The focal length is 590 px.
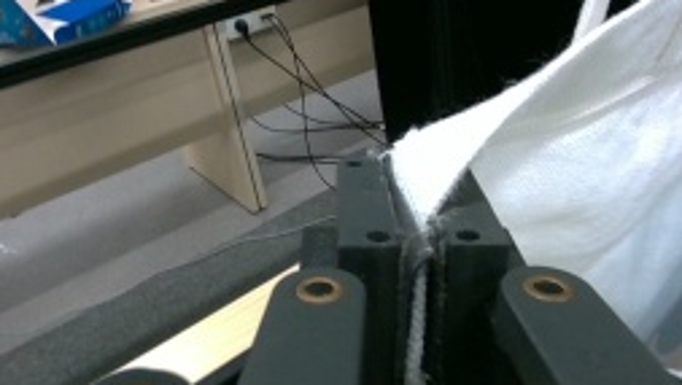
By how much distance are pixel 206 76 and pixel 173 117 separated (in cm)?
15.4

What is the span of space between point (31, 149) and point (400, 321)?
1661 mm

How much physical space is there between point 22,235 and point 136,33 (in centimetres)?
109.4

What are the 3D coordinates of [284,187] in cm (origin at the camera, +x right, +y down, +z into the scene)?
(-20.5, -2.2, 214.2)

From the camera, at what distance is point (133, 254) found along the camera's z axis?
6.251 feet

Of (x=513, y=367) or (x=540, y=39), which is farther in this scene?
(x=540, y=39)

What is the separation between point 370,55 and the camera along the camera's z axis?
210.3cm

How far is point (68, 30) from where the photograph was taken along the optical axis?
4.302ft

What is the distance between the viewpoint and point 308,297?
73mm

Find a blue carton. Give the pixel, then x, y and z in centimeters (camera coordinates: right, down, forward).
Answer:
(41, 14), at (-69.4, -41.4, 133.9)

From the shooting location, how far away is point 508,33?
4.340 ft

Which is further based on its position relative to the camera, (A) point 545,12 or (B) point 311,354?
(A) point 545,12

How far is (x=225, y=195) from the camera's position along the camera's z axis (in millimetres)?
2162

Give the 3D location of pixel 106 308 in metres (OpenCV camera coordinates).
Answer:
(-0.662, 0.325, 1.685)

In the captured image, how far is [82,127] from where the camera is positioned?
1.585 metres

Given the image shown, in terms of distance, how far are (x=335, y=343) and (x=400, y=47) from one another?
1502 mm

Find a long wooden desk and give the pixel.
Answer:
(49, 84)

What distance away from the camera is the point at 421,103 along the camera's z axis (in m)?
1.591
